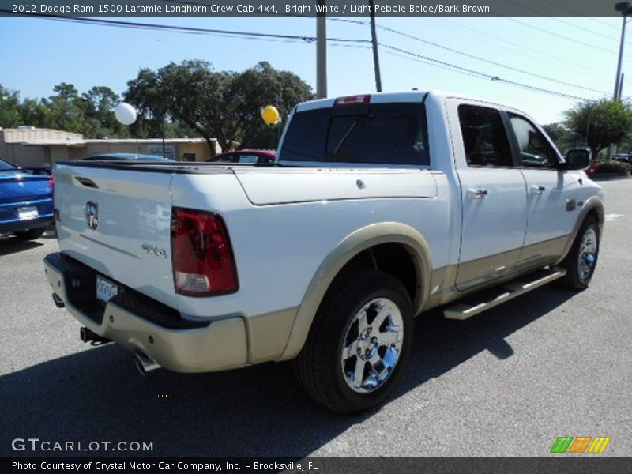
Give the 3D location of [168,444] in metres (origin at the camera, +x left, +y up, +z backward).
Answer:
(0.78, -1.09, -2.50)

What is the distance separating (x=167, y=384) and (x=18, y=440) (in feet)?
2.84

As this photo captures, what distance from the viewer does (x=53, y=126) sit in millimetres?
79875

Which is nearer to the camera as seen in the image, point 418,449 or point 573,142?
point 418,449

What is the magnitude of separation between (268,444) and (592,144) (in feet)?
132

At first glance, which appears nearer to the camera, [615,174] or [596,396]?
[596,396]

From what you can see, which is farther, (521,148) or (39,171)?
(39,171)

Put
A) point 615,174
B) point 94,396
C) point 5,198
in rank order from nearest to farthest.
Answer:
point 94,396
point 5,198
point 615,174

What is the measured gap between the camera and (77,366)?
3.33 m

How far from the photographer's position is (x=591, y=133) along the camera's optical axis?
35.1 metres

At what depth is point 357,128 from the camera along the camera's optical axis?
3768 millimetres

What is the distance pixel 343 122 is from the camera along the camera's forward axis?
3885 millimetres

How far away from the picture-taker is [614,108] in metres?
34.6

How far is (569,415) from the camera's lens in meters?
2.81

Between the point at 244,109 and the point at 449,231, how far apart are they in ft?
112

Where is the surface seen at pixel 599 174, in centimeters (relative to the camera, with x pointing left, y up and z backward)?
(-1828, 405, -3067)

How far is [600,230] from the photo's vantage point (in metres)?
5.32

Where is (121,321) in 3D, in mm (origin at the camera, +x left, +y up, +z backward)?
(952, -415, -2324)

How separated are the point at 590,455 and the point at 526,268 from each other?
6.36ft

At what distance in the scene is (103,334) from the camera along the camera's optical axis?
252cm

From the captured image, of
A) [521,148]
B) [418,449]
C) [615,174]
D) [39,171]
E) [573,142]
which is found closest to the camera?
[418,449]

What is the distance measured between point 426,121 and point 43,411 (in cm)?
302

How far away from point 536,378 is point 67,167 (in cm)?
339
